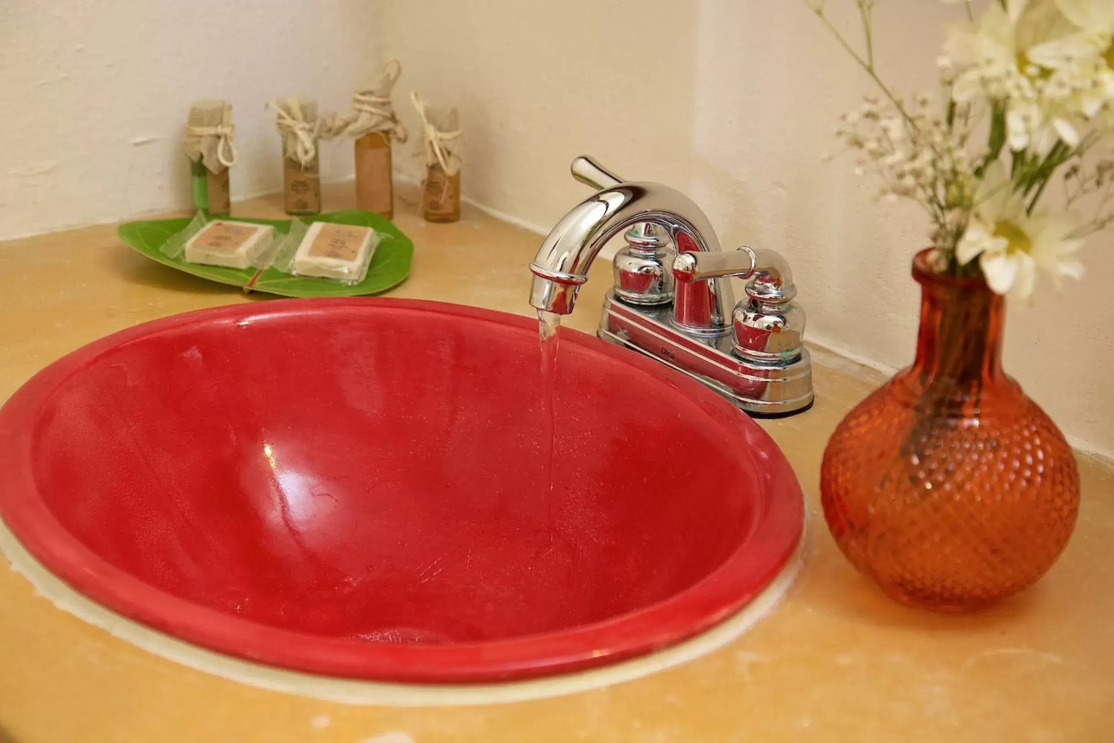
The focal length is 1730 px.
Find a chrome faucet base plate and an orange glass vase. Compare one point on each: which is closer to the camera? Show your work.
Chrome faucet base plate: at (710, 361), depth ~ 95.9 cm
Orange glass vase: at (950, 465), depth ~ 77.0 cm
Compare the depths: 77.0 < 95.9
Closer: orange glass vase
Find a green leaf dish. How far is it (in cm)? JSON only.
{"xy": [280, 281], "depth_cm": 108.5}
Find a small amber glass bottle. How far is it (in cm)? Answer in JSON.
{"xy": [299, 154], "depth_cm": 119.9}
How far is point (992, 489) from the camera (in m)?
0.768
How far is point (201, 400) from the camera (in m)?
1.006
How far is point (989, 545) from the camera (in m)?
0.774
